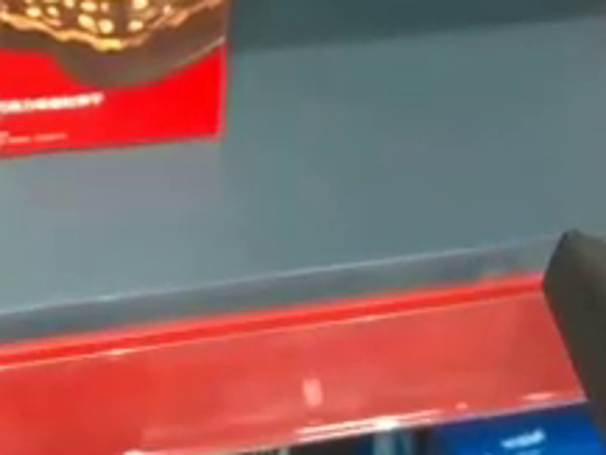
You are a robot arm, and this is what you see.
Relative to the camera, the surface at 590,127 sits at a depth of 13.3 in.
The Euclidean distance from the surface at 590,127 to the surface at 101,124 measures 6.5 in.
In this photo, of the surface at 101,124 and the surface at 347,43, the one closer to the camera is the surface at 101,124.
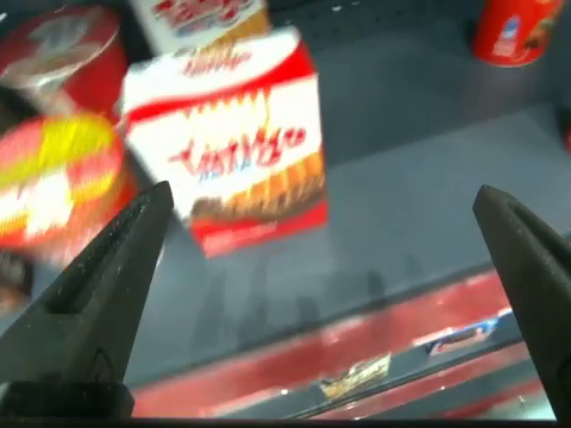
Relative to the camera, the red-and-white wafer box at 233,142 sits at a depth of 8.4 in.
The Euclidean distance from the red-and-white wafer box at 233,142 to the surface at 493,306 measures 8.8 in.
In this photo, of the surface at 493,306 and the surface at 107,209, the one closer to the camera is the surface at 107,209.
